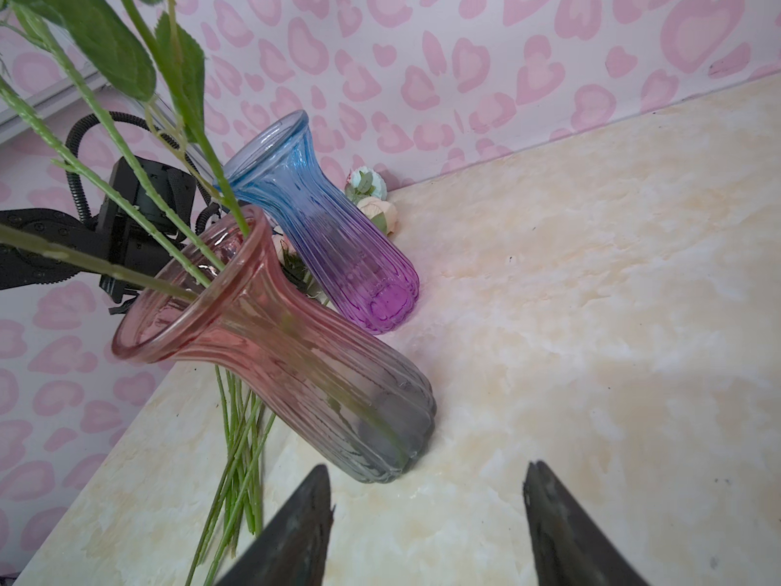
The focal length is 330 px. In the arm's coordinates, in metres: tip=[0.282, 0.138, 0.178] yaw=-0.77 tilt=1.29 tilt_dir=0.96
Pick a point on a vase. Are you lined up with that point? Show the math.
Vase: at (365, 275)
Where the gripper would land if lowered straight down: (557, 569)
Gap right in the image ≈ -0.126 m
Gap up in the image ≈ 0.240 m
Image right, in the arm's axes = (cos(yaw), sin(yaw)) = (cos(-0.77), sin(-0.77)) = (0.718, -0.696)
Image up, in the arm's axes = (-sin(yaw), cos(yaw)) = (0.696, 0.718)
Move = gap right × image right + gap up × image up = -0.126 × (0.718, -0.696) + 0.240 × (0.696, 0.718) = (0.077, 0.260) m
Goal = tip + move = (0.282, 0.138) + (0.077, 0.260) = (0.359, 0.398) m
Distance to move = √(0.077² + 0.260²) = 0.271 m
Lined up (within 0.02 m)? 0.271 ≥ 0.02, so no
